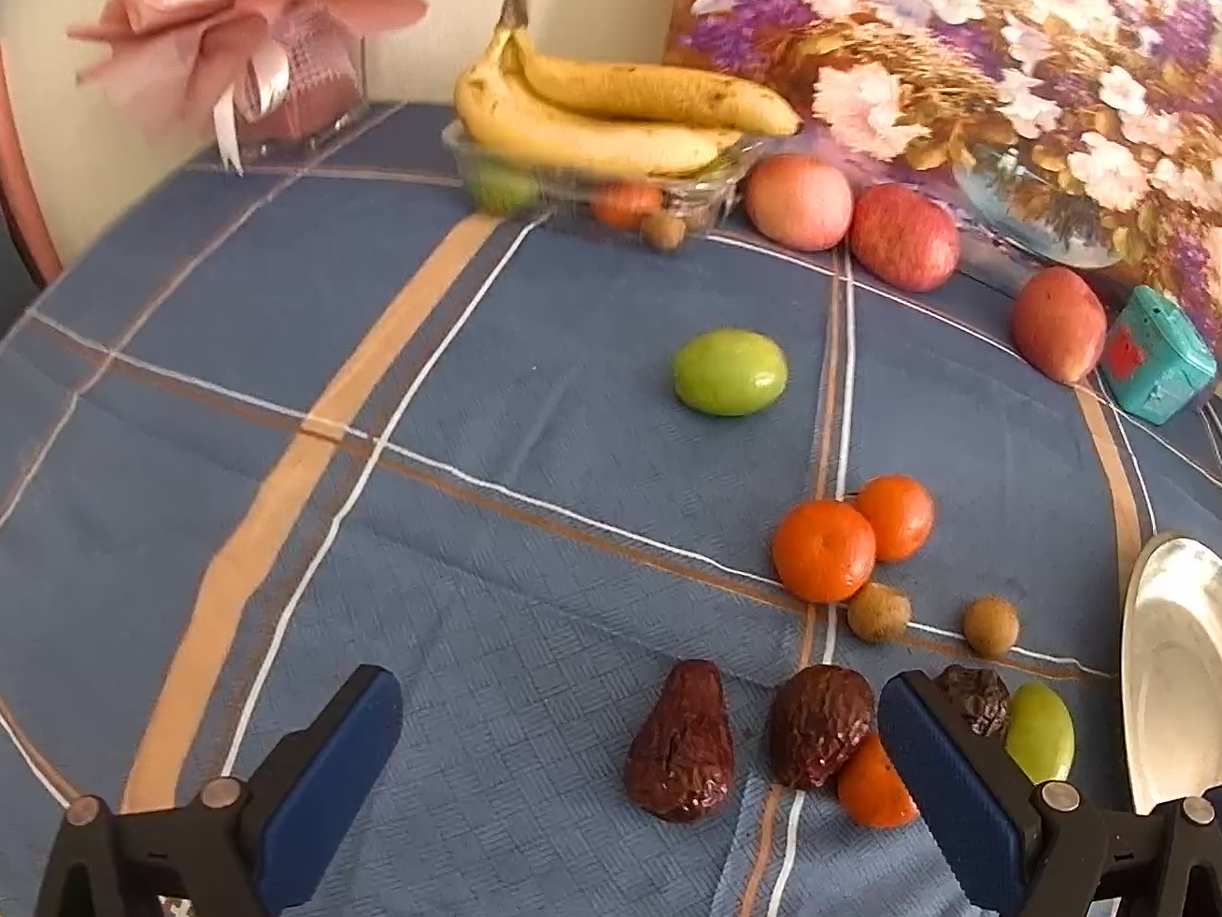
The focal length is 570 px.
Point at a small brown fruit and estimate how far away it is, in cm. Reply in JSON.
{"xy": [990, 623], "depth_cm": 20.5}
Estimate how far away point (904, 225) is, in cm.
31.1
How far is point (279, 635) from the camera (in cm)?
18.5
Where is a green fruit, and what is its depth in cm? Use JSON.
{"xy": [726, 369], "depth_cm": 24.4}
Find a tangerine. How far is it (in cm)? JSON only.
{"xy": [824, 543], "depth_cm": 20.2}
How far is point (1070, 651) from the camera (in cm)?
21.8
